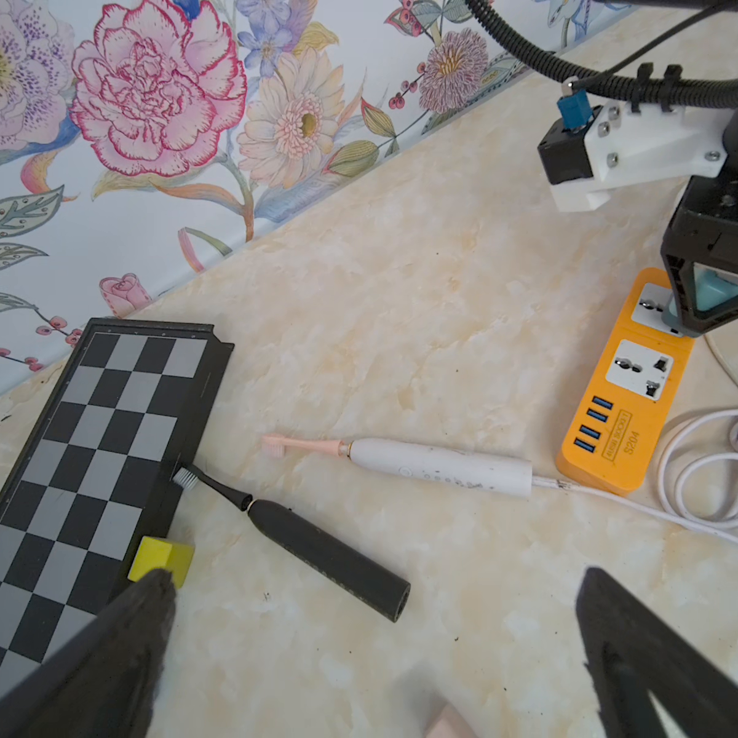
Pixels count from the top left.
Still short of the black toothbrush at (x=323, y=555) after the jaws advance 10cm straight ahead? yes
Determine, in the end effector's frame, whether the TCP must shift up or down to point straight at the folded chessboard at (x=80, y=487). down
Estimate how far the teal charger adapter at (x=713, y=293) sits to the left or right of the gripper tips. right by 18.2cm
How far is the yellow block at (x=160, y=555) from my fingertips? 28.6cm
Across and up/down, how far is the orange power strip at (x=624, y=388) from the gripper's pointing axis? right by 16.8cm, down by 5.5cm
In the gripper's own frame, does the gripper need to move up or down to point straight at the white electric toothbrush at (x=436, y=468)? down
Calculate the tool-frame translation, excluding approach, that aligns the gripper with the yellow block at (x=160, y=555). left by 16.4cm, down by 17.6cm
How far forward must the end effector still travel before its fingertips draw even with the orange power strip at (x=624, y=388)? 17.9cm
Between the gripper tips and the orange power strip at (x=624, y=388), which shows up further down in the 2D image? the gripper tips
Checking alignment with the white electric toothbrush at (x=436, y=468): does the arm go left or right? right
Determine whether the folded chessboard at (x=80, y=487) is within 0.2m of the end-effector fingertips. no
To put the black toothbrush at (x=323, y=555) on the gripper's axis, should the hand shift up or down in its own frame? down
